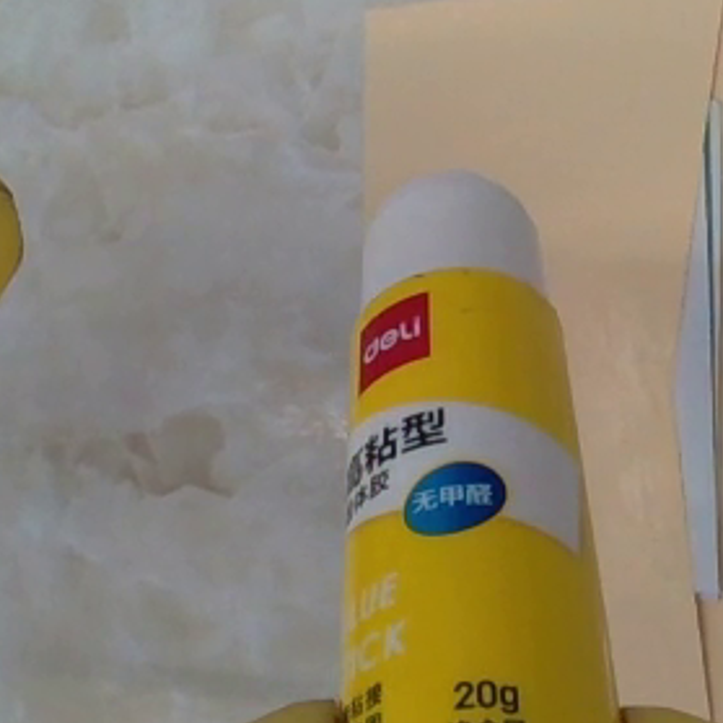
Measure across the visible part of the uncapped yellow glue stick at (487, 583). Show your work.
Real size ~ 2.3 cm
Edge pixels: (345, 585), (596, 582)
Apparent size = sqrt((596 - 345)**2 + (585 - 582)**2) = 251 px
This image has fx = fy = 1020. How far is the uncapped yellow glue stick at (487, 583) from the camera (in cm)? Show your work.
Depth = focal length * real size / apparent size = 1020 * 2.3 / 251 = 9.3 cm
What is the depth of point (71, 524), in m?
0.342
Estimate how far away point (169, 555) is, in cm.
32.4
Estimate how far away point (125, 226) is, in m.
0.335
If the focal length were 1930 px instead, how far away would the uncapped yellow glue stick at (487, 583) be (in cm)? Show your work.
Depth = focal length * real size / apparent size = 1930 * 2.3 / 251 = 17.7 cm
